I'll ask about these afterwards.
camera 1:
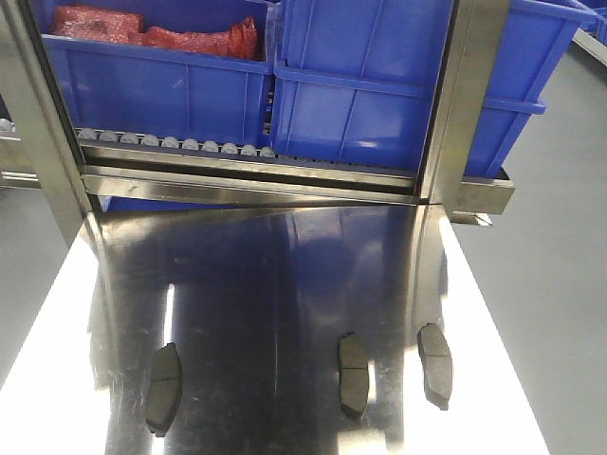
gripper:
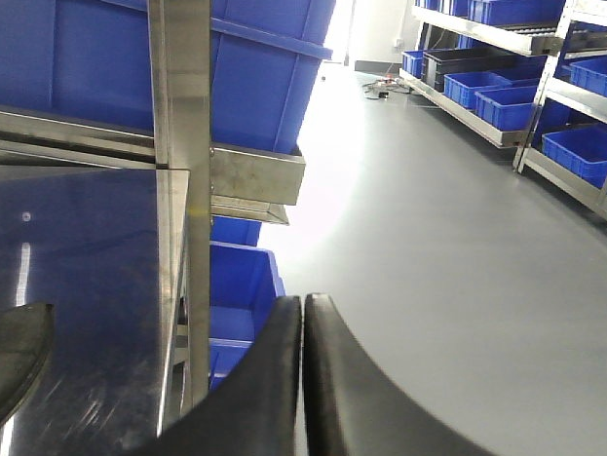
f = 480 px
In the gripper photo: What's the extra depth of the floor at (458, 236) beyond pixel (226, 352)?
1.45 m
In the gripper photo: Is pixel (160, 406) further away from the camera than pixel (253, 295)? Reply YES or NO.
NO
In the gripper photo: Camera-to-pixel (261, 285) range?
1.22 m
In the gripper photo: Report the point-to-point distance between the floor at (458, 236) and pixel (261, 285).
1.51 m
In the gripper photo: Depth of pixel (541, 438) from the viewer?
1.47 m
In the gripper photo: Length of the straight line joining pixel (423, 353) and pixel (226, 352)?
0.94 m
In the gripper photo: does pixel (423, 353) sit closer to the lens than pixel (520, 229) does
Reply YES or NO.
YES
